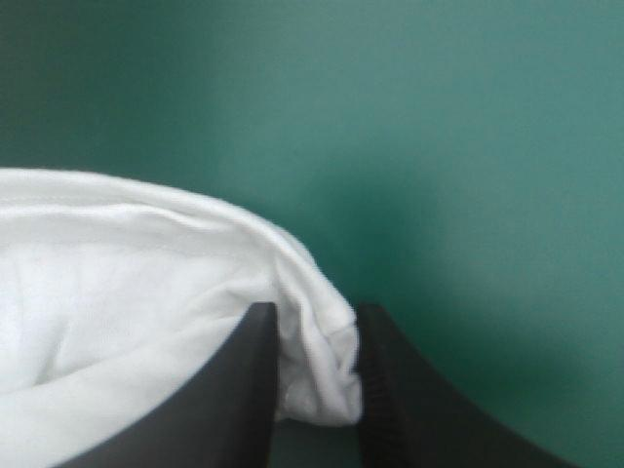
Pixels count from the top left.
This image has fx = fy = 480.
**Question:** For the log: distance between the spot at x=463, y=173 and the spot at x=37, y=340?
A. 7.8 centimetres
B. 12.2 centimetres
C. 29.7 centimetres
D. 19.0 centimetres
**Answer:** B. 12.2 centimetres

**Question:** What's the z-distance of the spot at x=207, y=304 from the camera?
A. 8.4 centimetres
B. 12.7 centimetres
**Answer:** B. 12.7 centimetres

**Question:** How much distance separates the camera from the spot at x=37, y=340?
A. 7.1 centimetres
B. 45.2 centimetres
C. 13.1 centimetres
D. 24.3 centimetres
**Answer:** C. 13.1 centimetres

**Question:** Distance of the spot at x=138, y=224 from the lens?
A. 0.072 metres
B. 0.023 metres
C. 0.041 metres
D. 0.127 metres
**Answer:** D. 0.127 metres

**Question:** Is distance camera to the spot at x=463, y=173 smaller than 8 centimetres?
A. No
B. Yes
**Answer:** A. No

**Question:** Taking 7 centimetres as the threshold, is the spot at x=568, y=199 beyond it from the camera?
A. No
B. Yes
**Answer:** B. Yes

